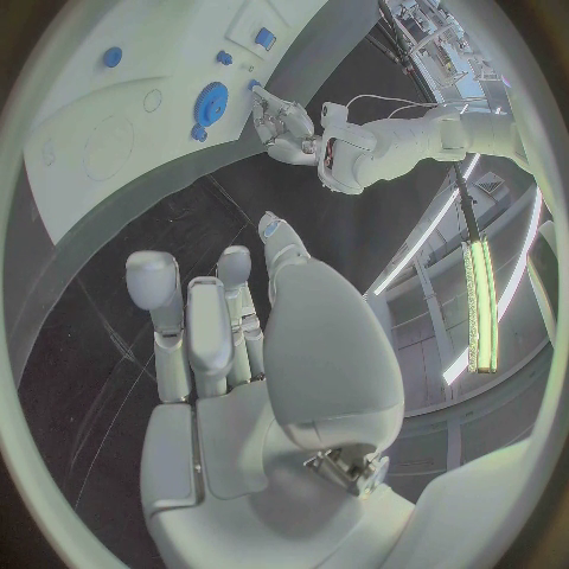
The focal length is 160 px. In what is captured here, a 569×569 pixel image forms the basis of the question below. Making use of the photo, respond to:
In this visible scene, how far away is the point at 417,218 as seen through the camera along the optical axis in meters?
0.93

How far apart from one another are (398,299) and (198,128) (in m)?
3.14

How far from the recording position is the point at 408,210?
91.9 cm

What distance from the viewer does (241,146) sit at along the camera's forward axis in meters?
0.38

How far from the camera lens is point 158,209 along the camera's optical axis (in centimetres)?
61.5

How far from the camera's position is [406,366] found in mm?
2090

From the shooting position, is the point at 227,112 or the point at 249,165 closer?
the point at 227,112

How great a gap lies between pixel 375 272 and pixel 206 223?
1.25 m

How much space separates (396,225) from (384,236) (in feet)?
0.40

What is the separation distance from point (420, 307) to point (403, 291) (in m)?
0.42

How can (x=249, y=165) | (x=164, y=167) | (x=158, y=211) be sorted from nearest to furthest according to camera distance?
(x=164, y=167), (x=158, y=211), (x=249, y=165)

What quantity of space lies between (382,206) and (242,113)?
104.5 centimetres

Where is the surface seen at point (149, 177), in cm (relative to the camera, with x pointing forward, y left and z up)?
(17.3, 19.6, 12.9)

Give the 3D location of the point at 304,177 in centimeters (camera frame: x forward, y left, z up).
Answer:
(86.3, -14.6, 50.7)

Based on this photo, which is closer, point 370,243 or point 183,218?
point 183,218

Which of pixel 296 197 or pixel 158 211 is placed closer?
pixel 158 211

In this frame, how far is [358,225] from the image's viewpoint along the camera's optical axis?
1.00 m

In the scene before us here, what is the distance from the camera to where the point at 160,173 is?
0.19 metres

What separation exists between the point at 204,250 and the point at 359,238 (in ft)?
3.32

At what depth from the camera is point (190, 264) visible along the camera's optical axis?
2.346 ft

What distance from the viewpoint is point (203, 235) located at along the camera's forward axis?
77.1 cm

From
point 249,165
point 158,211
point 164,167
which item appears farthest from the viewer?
point 249,165

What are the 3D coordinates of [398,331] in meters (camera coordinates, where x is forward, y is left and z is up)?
(2.301, -2.100, -0.672)
